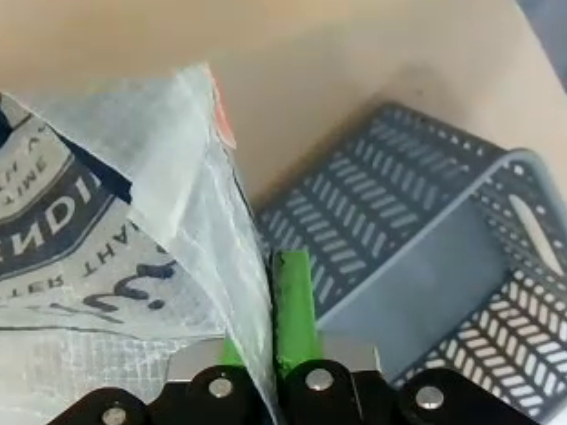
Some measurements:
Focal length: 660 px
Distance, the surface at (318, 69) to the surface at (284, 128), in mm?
42 millimetres or so.
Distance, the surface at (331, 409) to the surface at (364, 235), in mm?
238 millimetres or so.
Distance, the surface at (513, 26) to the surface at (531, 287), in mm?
205 millimetres or so.
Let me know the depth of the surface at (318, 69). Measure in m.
It's about 0.400 metres away.
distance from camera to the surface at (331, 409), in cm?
The depth is 9.8 centimetres.
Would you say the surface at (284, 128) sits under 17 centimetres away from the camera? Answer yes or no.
No.
